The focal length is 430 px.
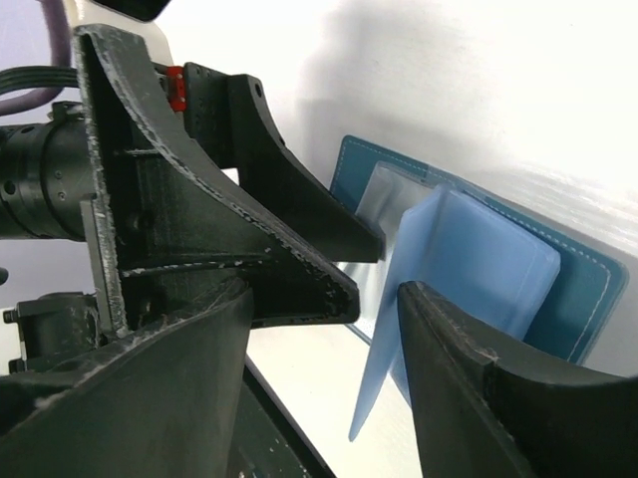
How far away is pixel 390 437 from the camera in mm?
235

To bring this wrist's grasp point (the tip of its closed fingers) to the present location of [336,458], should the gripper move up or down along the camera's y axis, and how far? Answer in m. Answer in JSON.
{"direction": "down", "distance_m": 0.124}

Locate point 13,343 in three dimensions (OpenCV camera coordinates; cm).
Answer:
(-26.4, 9.0, 37.7)

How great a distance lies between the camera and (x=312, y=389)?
0.291 meters

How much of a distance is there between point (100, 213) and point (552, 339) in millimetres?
167

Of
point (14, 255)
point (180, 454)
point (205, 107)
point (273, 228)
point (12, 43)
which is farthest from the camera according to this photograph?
point (14, 255)

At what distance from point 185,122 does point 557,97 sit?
0.152m

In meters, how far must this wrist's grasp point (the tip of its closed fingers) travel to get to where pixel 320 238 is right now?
0.082

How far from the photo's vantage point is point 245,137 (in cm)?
22.8

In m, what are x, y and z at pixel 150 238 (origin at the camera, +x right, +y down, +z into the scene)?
(-0.060, 0.000, 0.154)

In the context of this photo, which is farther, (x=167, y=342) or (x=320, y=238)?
(x=320, y=238)

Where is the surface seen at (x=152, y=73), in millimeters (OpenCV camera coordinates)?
(-56, -56, 146)

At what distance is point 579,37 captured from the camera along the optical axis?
145 mm

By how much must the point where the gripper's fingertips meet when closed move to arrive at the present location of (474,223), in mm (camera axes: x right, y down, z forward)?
(61, -24, 25)

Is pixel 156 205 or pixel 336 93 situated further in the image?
pixel 336 93

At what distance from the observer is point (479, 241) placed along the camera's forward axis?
6.74 inches

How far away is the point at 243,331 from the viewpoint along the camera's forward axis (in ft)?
0.443

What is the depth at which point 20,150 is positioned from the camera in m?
0.185

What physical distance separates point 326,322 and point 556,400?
10.8cm

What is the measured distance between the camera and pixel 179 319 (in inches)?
4.11

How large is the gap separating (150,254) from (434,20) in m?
0.158

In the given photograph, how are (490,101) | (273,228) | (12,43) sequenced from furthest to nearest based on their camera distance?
(12,43) > (490,101) > (273,228)

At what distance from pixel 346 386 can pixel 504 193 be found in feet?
0.499

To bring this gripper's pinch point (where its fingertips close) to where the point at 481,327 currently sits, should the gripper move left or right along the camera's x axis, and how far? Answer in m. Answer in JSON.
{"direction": "right", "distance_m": 0.036}

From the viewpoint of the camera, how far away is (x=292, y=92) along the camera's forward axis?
0.284 meters

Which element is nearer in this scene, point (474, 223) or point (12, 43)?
point (474, 223)

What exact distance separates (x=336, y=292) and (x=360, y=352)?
113 millimetres
